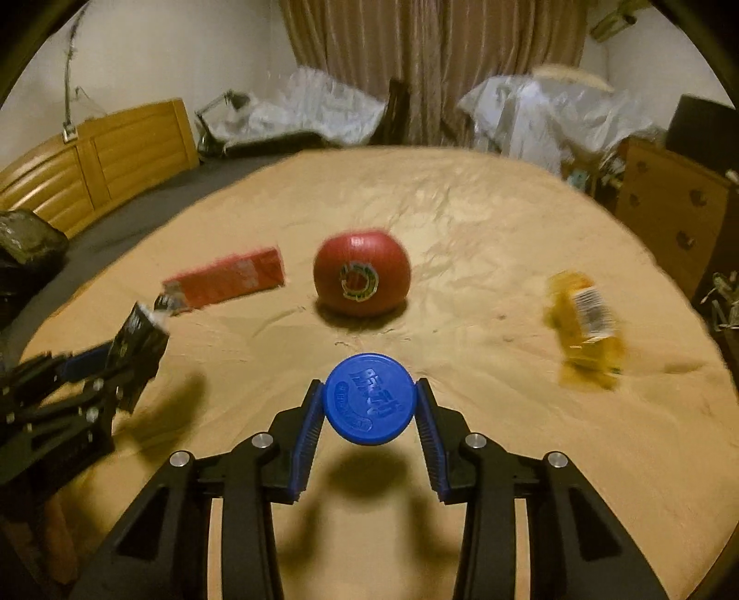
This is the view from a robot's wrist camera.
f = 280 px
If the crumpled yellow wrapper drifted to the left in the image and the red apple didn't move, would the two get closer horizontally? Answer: yes
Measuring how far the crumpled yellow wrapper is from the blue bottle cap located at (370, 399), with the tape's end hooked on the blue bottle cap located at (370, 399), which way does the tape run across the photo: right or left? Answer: right
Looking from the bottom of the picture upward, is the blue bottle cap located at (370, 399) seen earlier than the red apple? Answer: yes
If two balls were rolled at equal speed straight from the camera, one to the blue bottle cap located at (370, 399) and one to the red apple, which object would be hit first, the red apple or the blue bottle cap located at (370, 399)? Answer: the blue bottle cap
